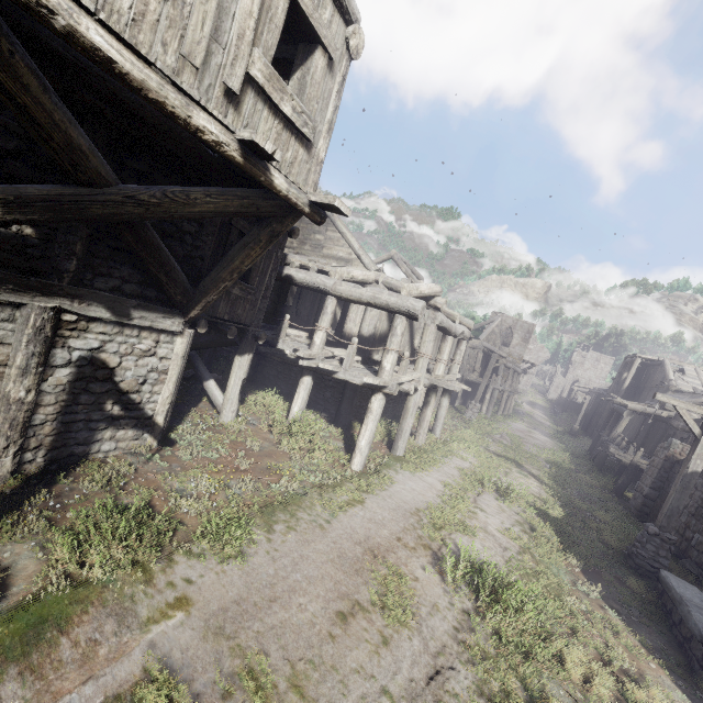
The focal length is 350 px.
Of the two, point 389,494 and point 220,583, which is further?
point 389,494

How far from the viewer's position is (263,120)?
4.72m

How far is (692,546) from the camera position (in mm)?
11000

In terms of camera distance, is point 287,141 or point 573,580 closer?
point 287,141

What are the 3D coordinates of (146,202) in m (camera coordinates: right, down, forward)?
(-2.66, -1.93, 4.57)

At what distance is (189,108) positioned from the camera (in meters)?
3.78

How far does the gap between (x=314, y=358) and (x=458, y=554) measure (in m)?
6.08

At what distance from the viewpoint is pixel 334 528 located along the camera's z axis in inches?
255

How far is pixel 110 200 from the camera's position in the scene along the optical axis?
4.34 meters

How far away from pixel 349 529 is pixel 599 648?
4.63 m

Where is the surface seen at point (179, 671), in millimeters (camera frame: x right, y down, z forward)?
(-1728, 3219, 3533)

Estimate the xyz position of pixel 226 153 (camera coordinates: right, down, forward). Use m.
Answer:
(-1.54, -2.45, 4.34)

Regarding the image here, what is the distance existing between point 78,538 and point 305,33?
7.58 m

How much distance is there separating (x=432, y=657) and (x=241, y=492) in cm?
417

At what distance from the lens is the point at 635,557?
9.59m

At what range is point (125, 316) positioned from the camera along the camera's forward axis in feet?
19.8

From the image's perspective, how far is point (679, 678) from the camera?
603 centimetres

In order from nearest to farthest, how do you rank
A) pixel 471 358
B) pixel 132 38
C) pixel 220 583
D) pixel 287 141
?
pixel 132 38
pixel 220 583
pixel 287 141
pixel 471 358

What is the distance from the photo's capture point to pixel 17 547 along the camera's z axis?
444 cm

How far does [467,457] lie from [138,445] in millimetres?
10965

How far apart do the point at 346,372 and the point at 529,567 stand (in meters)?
6.08

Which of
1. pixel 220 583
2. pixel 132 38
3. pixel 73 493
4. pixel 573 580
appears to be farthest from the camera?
pixel 573 580
